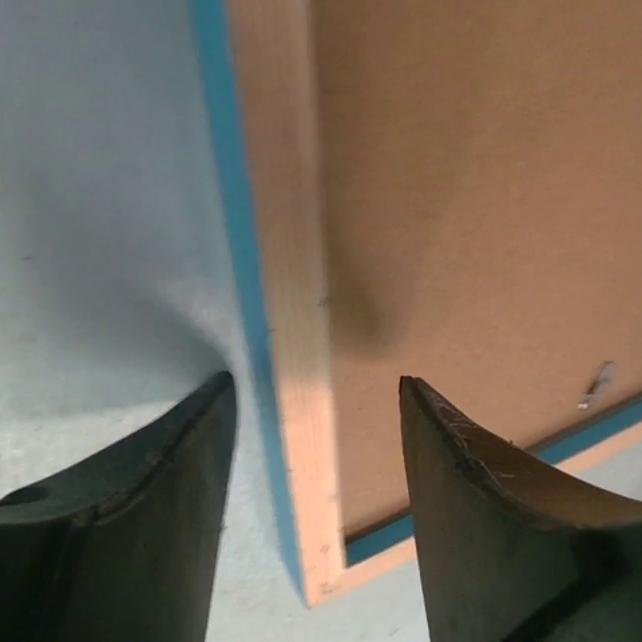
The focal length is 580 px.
Prompt: How far does the hand need to go straight ahead to be even with the brown backing board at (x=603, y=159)? Use cm. No need to be exact. Just the number.
Response: 6

Prompt: is the brown backing board on the gripper's right side
Reply YES or NO.
Response: YES

